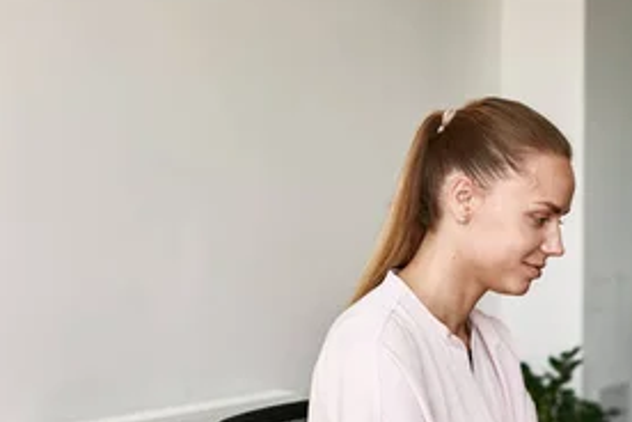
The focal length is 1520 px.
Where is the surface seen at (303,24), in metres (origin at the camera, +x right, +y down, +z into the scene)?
(-0.04, -0.54, 4.38)

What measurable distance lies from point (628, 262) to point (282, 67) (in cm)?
203

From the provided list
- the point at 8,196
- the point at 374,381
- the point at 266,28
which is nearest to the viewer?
the point at 374,381

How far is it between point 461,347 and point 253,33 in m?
2.16

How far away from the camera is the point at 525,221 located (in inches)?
83.0

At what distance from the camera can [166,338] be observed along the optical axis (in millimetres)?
3887

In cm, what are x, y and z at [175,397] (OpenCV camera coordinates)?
(-36, 48, 392)

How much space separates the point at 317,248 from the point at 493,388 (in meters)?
2.24

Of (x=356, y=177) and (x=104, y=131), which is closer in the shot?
(x=104, y=131)

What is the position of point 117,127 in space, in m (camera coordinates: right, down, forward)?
(-0.48, -0.20, 3.72)

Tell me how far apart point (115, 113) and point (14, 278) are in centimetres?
51

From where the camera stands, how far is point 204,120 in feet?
13.1

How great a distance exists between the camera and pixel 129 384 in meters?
3.77

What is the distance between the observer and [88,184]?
3.63 m

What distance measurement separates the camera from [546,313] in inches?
215

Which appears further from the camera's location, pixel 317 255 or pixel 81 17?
pixel 317 255

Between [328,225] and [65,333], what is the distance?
115cm

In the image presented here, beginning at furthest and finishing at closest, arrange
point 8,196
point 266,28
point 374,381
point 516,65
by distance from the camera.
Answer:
point 516,65 > point 266,28 > point 8,196 > point 374,381

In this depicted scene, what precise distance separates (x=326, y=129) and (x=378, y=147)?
0.31 m

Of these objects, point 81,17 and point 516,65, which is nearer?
point 81,17

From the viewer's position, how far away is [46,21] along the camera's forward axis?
3511 mm

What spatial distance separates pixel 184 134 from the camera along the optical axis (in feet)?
12.9

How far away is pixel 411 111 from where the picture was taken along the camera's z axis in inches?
194
